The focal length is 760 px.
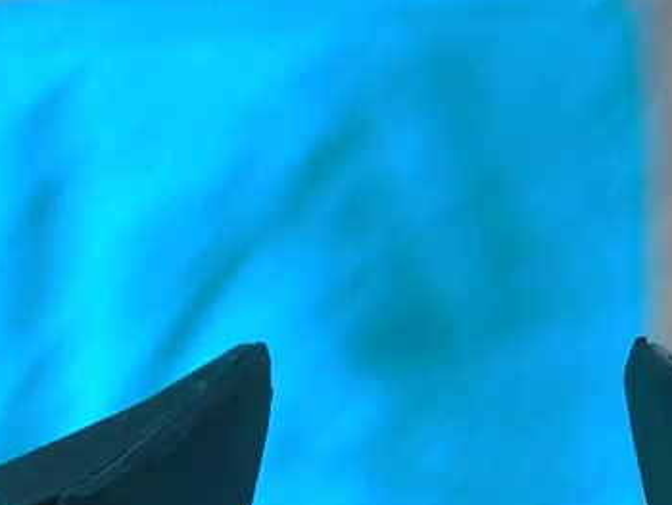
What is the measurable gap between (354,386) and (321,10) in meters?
0.101

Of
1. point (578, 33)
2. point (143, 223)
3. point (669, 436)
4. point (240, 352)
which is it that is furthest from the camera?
point (143, 223)

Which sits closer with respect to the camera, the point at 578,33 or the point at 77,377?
the point at 578,33

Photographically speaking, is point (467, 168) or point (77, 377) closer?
point (467, 168)

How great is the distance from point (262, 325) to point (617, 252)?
3.94 inches

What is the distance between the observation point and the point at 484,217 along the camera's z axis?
0.201 meters

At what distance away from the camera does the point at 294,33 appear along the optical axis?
0.197 metres

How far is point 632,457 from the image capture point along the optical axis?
21.2 cm

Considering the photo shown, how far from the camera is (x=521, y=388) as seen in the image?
0.210 metres

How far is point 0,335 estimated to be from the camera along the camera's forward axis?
8.68 inches

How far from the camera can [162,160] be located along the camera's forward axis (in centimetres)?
20.6

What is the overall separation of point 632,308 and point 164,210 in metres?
0.131

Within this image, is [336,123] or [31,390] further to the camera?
[31,390]

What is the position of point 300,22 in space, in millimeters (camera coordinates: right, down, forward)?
(-8, -58, 196)

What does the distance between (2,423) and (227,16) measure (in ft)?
0.424

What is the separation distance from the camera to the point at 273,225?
207 millimetres

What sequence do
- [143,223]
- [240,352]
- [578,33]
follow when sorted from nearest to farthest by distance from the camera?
[240,352], [578,33], [143,223]

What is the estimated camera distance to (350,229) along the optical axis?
0.206 m

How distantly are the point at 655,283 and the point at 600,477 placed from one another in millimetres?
61

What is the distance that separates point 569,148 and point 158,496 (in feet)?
0.464

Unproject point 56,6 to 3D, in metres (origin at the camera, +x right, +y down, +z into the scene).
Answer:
(-0.069, -0.061, 0.201)

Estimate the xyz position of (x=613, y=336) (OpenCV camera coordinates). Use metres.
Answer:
(0.078, 0.024, 0.205)

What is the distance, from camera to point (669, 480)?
115 millimetres
